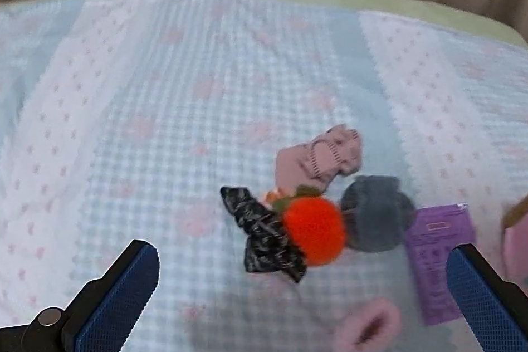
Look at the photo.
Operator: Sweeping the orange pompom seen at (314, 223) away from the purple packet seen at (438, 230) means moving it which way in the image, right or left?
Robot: Left.
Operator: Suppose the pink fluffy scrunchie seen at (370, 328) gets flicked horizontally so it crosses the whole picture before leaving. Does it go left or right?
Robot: Left.
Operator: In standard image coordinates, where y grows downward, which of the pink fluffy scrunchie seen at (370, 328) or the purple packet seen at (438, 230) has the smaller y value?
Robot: The purple packet.
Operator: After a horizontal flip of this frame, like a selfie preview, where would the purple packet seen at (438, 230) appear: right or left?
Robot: Left.
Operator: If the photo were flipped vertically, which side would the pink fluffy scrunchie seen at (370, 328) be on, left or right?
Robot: Right.
